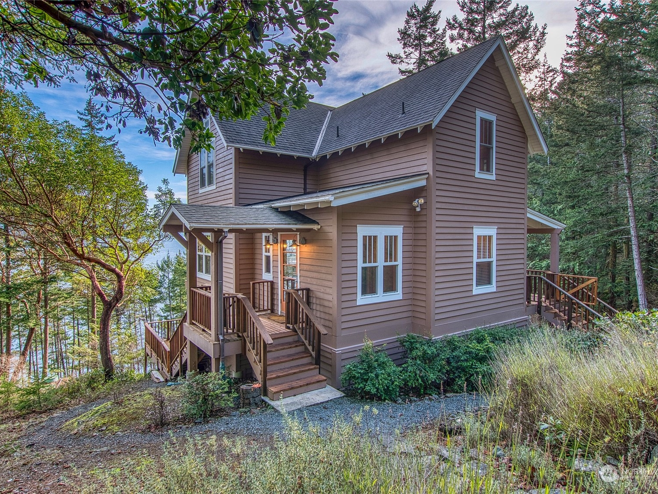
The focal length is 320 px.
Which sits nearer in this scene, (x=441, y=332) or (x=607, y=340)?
(x=607, y=340)

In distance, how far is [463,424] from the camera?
390cm

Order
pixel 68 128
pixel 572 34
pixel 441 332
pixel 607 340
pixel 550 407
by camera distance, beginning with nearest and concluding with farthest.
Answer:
pixel 550 407 → pixel 607 340 → pixel 441 332 → pixel 68 128 → pixel 572 34

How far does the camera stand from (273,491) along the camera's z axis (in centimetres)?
217

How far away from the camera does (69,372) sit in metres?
21.4

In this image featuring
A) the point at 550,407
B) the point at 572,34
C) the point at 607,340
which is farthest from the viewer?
the point at 572,34

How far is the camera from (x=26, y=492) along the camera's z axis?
11.4 ft

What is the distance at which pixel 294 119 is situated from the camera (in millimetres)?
12031

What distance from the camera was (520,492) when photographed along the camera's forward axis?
7.75ft

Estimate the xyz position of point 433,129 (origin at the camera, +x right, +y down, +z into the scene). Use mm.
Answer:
(2493, -2835, 7899)

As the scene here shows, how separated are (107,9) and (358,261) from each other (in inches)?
233

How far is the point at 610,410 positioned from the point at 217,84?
204 inches

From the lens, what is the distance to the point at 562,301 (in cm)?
1093

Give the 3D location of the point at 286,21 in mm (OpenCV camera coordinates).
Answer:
(-384, -1988, 2827)

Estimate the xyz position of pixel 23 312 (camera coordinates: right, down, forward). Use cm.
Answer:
(-1388, 294, 1406)

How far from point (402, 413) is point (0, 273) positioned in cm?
1804

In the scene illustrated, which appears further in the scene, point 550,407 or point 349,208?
point 349,208

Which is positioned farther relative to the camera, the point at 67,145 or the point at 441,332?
the point at 67,145

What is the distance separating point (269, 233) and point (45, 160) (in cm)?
765

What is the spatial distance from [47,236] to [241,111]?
10.9m

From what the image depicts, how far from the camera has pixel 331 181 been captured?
10574mm

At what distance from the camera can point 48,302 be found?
14947mm

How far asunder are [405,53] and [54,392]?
24.5m
